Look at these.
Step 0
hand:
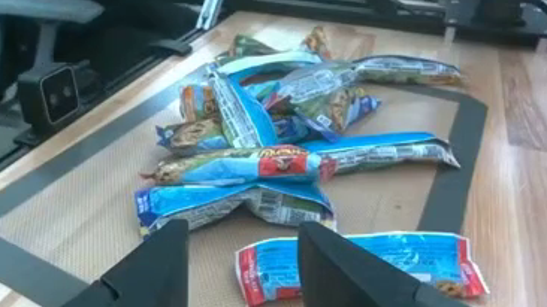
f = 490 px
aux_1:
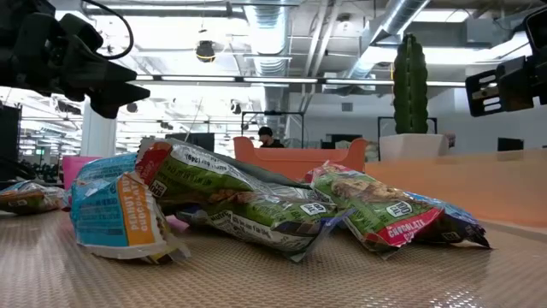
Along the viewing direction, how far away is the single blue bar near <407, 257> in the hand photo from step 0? 279mm
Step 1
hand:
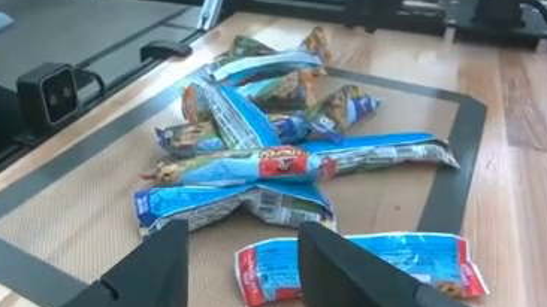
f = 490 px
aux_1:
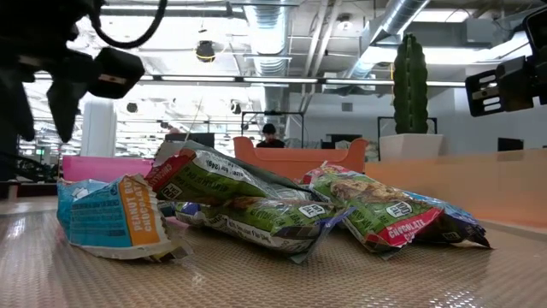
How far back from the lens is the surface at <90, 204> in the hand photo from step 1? 325mm
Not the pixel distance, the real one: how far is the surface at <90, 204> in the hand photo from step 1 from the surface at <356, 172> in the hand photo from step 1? 200mm
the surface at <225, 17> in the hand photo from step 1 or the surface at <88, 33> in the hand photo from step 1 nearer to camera the surface at <225, 17> in the hand photo from step 1
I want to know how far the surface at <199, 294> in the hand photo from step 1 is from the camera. 267mm
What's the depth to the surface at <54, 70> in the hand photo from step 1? 390mm
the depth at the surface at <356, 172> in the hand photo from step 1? 385mm
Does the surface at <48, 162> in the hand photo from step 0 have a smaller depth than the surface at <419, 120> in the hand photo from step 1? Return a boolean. true
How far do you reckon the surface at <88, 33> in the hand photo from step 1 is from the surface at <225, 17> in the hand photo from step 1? 2317mm
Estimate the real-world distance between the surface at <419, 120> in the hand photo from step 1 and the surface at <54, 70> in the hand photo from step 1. 331mm
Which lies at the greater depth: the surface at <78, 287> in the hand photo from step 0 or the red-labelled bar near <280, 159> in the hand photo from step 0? the red-labelled bar near <280, 159> in the hand photo from step 0
